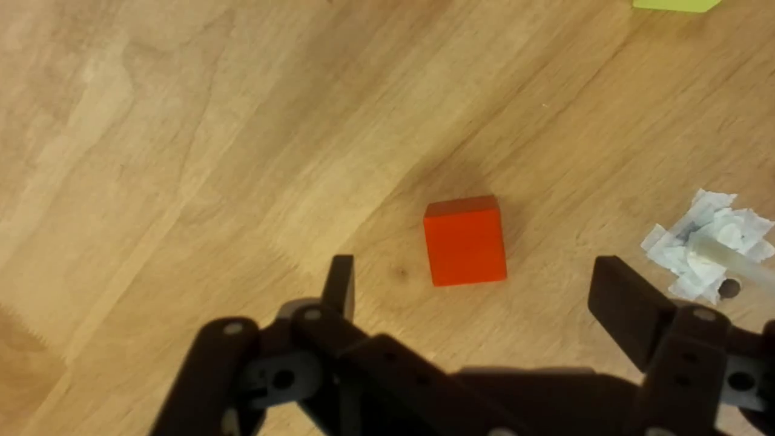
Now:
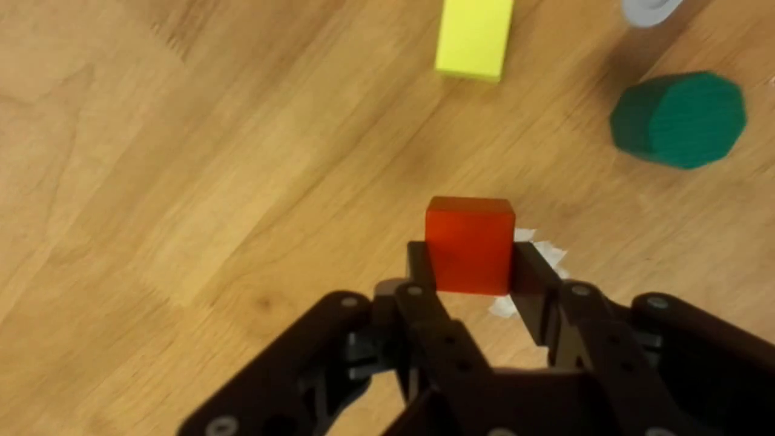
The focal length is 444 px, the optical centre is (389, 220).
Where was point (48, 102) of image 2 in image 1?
[187, 51]
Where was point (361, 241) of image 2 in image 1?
[516, 206]
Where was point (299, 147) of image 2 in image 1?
[452, 96]
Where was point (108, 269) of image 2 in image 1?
[237, 231]
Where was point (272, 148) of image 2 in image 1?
[422, 97]
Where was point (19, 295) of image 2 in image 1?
[147, 256]
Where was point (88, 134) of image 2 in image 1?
[225, 85]
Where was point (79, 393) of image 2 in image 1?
hidden
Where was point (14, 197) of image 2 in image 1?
[148, 153]
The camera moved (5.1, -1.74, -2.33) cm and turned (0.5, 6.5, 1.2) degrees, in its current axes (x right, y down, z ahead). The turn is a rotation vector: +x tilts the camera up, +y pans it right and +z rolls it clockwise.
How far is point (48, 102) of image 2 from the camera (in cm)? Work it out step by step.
Same point in image 1: (187, 51)
Lens distortion: small
Without the rotation = (187, 51) rotated by (-0.5, -6.5, -1.2) degrees = (120, 50)
Disparity in x = 120 - 48 = 72 px
Pixels from centre = 120 - 389 = -269 px
Depth = (focal length * move right - pixels from centre * move ahead) / disparity = (444 * 5.1 - (-269) * (-2.33)) / 72 = (2264.4 - 626.77) / 72 = 1637.63 / 72 = 22.7 cm
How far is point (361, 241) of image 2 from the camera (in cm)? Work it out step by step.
Same point in image 1: (516, 206)
Lens distortion: small
Without the rotation = (516, 206) rotated by (-0.5, -6.5, -1.2) degrees = (463, 208)
Disparity in x = 463 - 361 = 102 px
Pixels from centre = 463 - 389 = 74 px
Depth = (focal length * move right - pixels from centre * move ahead) / disparity = (444 * 5.1 - 74 * (-2.33)) / 102 = (2264.4 - (-172.42)) / 102 = 2436.82 / 102 = 23.9 cm
